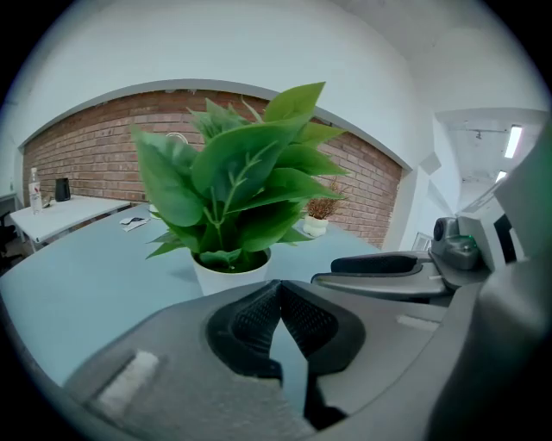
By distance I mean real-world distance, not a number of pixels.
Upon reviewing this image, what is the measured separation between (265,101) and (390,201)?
1384 millimetres

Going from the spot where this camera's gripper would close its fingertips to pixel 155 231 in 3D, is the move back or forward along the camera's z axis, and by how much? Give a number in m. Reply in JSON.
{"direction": "forward", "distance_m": 0.210}

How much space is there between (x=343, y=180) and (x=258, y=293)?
0.973m

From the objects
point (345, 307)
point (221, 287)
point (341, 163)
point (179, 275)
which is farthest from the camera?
point (341, 163)

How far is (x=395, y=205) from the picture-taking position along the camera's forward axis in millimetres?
1096

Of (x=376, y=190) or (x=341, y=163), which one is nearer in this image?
(x=341, y=163)

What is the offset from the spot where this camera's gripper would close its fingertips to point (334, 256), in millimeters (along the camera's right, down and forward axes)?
(176, 68, 282)

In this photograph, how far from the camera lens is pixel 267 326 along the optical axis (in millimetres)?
82

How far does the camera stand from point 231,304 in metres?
0.067

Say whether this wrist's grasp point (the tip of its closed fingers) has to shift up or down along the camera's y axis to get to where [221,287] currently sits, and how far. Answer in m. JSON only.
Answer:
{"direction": "down", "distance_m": 0.028}

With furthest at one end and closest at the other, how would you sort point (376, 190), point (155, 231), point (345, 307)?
point (376, 190)
point (155, 231)
point (345, 307)

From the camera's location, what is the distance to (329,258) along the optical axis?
1.215ft

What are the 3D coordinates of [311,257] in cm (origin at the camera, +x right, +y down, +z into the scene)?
(10.2, 11.3, 36.6)

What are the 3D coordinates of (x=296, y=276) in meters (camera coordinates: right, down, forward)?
(0.042, 0.127, 0.273)

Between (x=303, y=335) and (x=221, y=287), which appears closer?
(x=303, y=335)

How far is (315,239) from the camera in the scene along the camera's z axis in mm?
506

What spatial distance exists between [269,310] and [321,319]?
4.0cm

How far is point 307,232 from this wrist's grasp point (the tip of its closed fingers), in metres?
0.462

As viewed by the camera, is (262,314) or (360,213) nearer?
(262,314)

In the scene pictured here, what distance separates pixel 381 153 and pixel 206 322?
1409mm

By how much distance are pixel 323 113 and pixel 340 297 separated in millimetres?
870

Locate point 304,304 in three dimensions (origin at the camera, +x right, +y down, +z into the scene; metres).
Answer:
(0.018, 0.057, 0.076)

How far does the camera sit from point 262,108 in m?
0.597

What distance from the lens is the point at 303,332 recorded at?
0.244 feet

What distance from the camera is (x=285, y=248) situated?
1.296 ft

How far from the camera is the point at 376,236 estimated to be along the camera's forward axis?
1129mm

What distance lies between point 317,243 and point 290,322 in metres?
0.412
